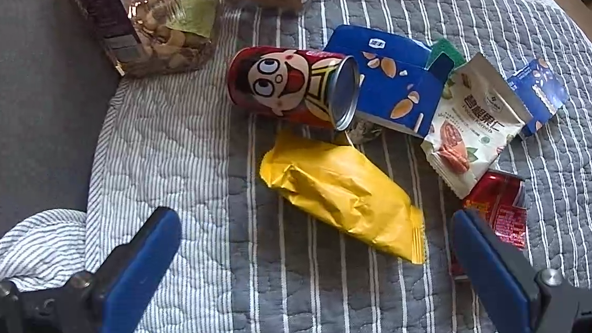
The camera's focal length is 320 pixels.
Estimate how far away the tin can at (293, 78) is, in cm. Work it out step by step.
Real span ≈ 4.7 cm
Opposite edges: (286, 119), (299, 50)
Span in the image = √((299 − 286)² + (119 − 50)²) = 70 px
Depth = focal length × real span / span in the image = 320 × 4.7 / 70 = 21.5 cm
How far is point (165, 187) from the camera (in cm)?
22.4
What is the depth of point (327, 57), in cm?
20.4
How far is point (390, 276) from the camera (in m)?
0.211
